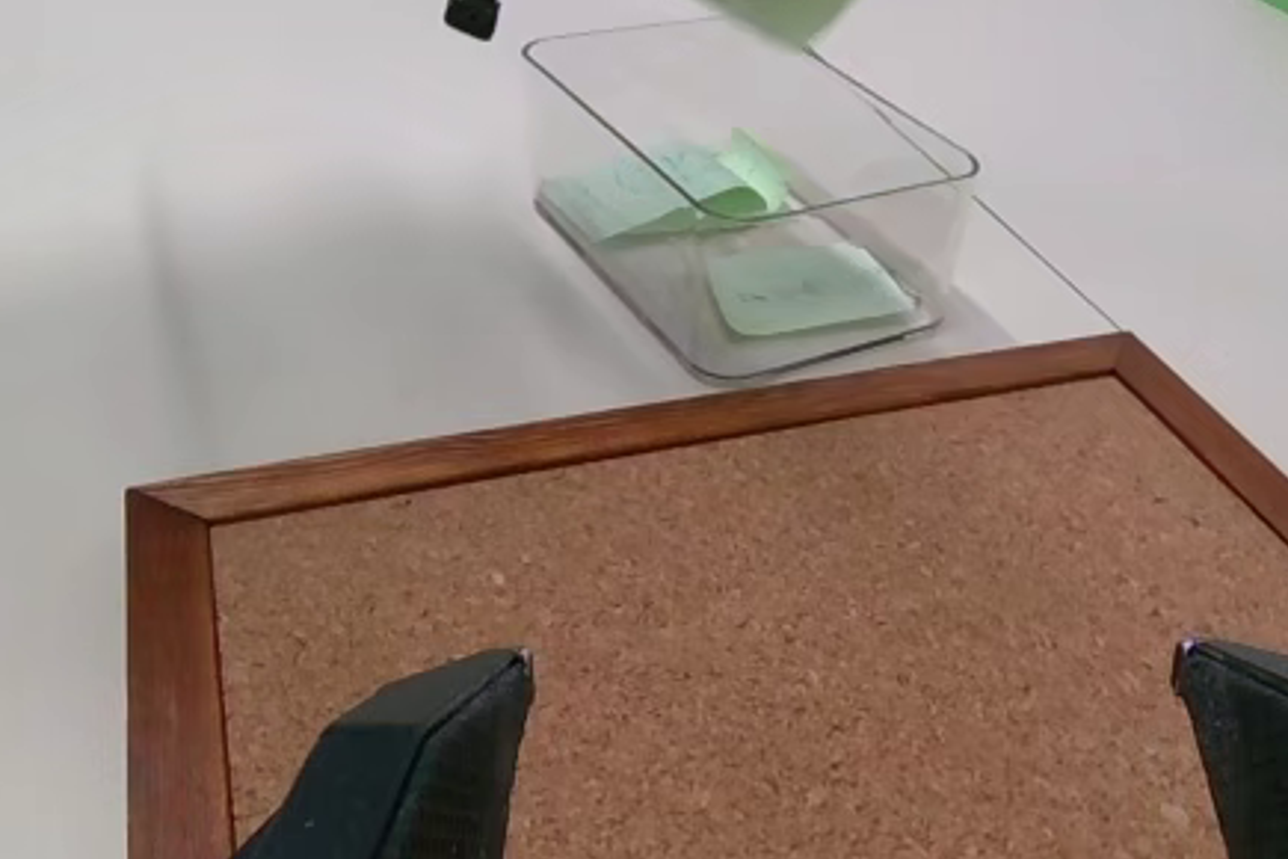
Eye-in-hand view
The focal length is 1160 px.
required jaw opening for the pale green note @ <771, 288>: 2.6cm
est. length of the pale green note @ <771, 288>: 5.8cm
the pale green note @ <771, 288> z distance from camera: 37.7cm
